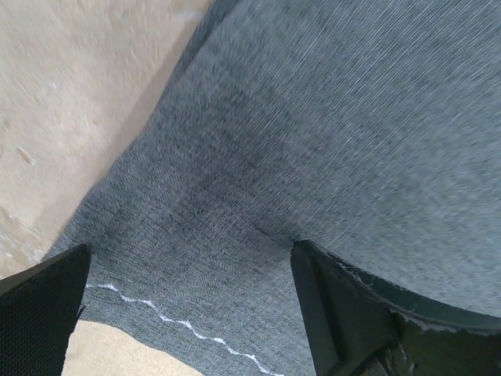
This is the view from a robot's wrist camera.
Input: Tell me the sideways offset of the cloth at (315, 141) relative to the end effector.
Output: right by 5.1 centimetres
Input: Find the depth of the cloth at (315, 141).
Output: approx. 14.4 centimetres
